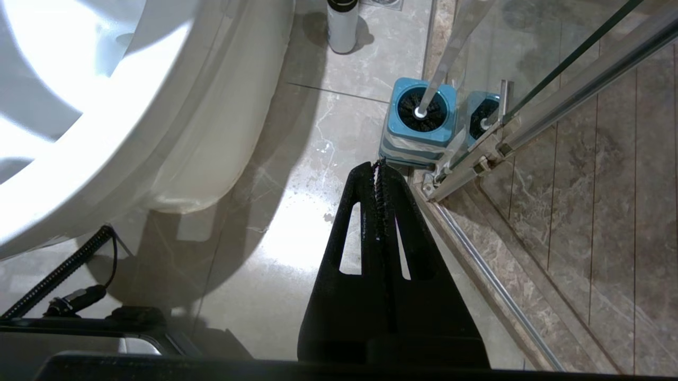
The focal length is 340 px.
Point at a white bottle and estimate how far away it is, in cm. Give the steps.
Location: (347, 19)
Endpoints: (328, 26), (356, 26)
Size in the image = 356 - 328 = 28 px
Physical size ≈ 5.5 cm
Distance = focal length * physical size / size in the image = 340 * 5.5 / 28 = 66.8 cm
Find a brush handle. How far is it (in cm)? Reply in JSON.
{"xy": [462, 29], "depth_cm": 32.7}
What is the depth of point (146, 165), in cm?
34.2
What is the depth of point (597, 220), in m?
0.637
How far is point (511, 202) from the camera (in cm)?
64.2
